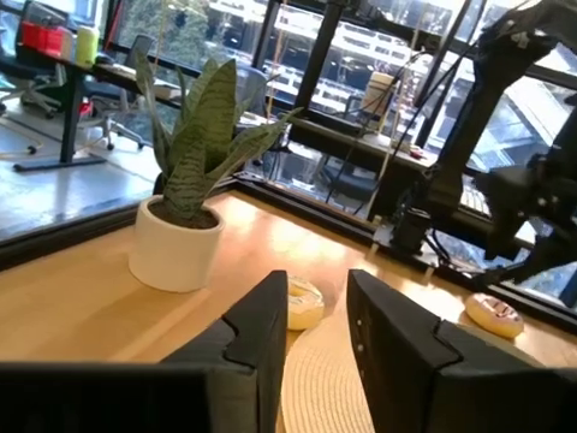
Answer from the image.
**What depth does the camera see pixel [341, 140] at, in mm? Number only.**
1119

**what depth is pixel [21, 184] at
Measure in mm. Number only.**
2164

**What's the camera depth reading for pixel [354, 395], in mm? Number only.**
344

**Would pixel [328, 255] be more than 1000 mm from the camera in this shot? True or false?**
False

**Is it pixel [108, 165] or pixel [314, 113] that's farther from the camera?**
pixel [108, 165]

